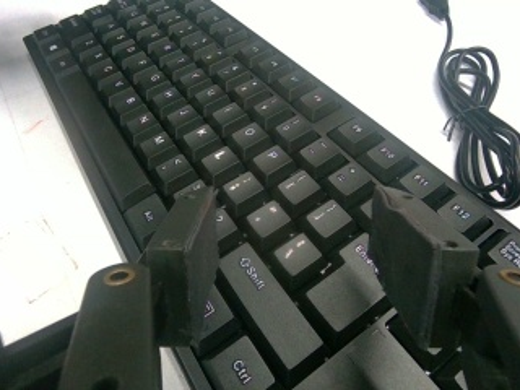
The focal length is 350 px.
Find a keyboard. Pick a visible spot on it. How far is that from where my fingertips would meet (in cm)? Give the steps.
Where the fingertips would meet: pixel (290, 215), depth ≈ 11.2 cm
Keyboard: pixel (192, 109), depth ≈ 18.1 cm
Forward = object depth - fingertip depth = 18.1 - 11.2 = 6.9 cm
Right of the fingertips ≈ -4.5 cm
Down from the fingertips ≈ -5.0 cm
Straight-line distance = sqrt(forward^2 + right^2 + down^2) = sqrt(6.9^2 + (-4.5)^2 + (-5.0)^2) = 9.6 cm
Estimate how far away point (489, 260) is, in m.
0.122
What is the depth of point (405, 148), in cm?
15.7
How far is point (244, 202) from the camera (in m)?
0.145
